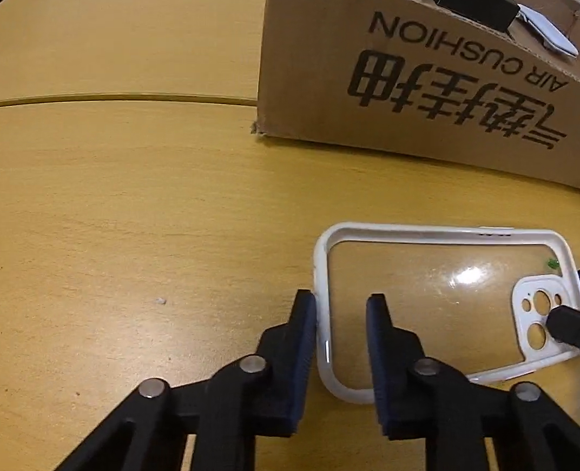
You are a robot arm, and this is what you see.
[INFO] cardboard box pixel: 447,93
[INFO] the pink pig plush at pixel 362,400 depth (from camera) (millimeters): not in frame
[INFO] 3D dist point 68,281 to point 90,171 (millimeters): 59
